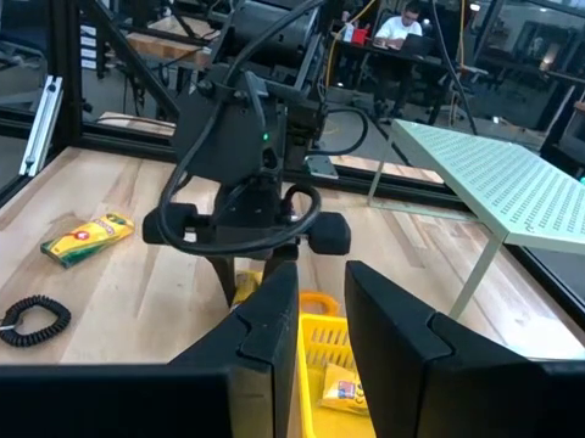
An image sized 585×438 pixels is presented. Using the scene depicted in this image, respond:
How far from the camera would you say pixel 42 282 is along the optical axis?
374 millimetres

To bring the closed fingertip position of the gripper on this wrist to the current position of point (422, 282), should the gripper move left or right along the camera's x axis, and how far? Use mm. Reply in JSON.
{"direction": "right", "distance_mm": 159}

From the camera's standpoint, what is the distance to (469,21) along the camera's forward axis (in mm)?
3705

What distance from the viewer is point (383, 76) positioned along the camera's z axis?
12.250 ft

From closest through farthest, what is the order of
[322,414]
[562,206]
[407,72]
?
[322,414]
[562,206]
[407,72]

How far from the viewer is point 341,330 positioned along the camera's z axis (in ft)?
1.120

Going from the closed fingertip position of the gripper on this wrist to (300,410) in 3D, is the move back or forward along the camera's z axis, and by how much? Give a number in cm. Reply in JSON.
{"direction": "forward", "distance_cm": 15.4}

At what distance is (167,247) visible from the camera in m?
0.462

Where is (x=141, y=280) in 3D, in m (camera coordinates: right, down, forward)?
(-0.155, 0.063, 0.408)

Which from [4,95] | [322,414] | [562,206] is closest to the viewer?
[322,414]

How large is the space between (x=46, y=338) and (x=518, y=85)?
449.8 centimetres

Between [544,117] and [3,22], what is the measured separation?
4.541 m

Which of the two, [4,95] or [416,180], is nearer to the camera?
[416,180]

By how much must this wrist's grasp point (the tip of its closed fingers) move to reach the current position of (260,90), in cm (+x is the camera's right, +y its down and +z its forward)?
(-3.2, -10.5, 15.8)

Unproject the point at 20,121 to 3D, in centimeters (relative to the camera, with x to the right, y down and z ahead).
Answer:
(-43.8, -15.8, 63.3)

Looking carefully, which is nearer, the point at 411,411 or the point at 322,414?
the point at 411,411

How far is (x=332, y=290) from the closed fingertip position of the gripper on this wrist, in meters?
0.362

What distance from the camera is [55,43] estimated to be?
0.549 meters

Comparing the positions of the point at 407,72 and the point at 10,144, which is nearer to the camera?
the point at 10,144

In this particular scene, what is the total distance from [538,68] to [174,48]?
11.946 ft

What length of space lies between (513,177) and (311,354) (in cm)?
33.8

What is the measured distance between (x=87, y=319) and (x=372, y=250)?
0.365m

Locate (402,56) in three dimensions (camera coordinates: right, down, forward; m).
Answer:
(0.976, -1.440, 3.502)

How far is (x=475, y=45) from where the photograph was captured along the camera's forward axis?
3.792 m

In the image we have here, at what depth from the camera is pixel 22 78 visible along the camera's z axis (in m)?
2.676

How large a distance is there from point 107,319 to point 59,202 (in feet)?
0.698

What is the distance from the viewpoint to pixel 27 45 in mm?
2532
